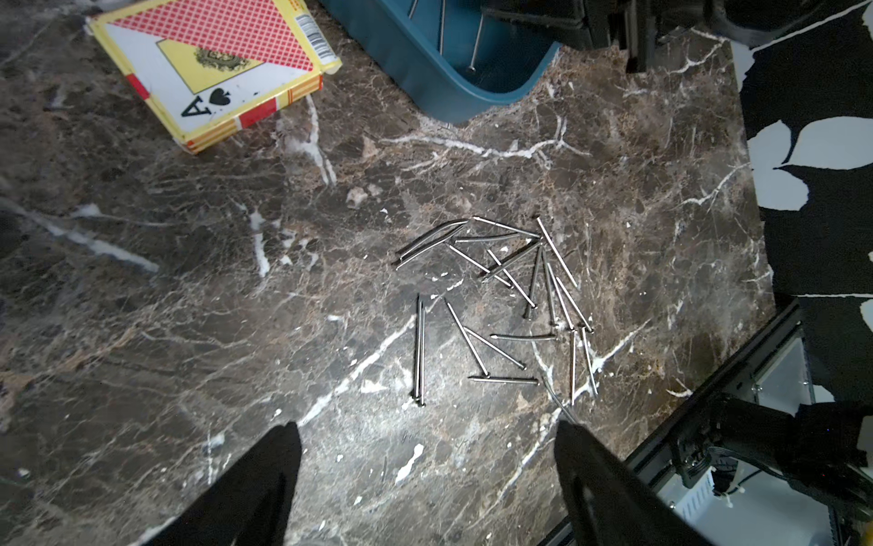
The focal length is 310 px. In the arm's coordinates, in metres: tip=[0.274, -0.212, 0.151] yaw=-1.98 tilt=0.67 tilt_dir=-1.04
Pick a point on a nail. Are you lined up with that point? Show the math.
Nail: at (550, 241)
Where the gripper would land if lowered vertically: (348, 352)
Gap right in the image ≈ 0.190 m
Gap up in the image ≈ 0.082 m
Image right, in the arm's axes = (cos(yaw), sin(yaw)) = (cos(-1.98), sin(-1.98)) = (-0.398, -0.917)
Image up, in the arm's axes = (-sin(yaw), cos(yaw)) = (0.917, -0.398)
Move = gap right × image right + gap up × image up = 0.190 × (-0.398, -0.917) + 0.082 × (0.917, -0.398) = (0.000, -0.207) m
Goal = tip + move = (0.274, -0.212) + (0.000, -0.207) = (0.274, -0.419) m
Distance to move = √(0.000² + (-0.207)²) = 0.207 m
Lined up (within 0.02 m)? 0.207 ≥ 0.02, so no
